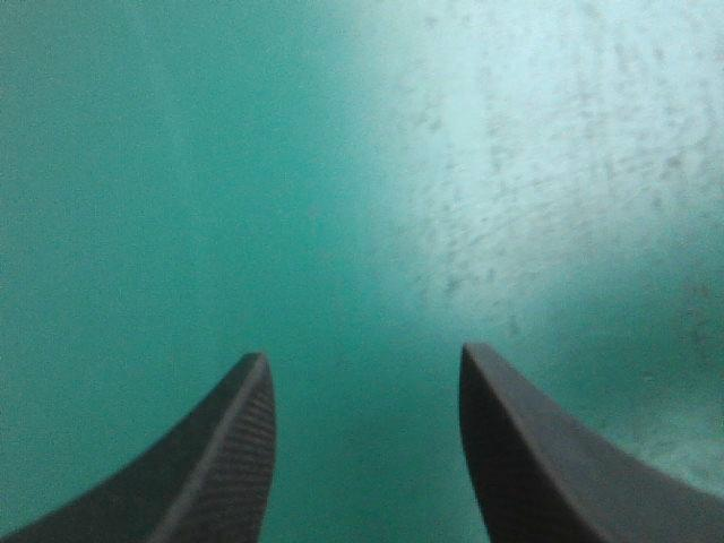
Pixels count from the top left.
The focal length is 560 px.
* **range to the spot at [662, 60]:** 0.271 meters
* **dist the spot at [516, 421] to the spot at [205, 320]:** 0.227 meters
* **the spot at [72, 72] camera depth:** 0.324 meters
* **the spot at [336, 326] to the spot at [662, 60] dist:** 0.203 meters
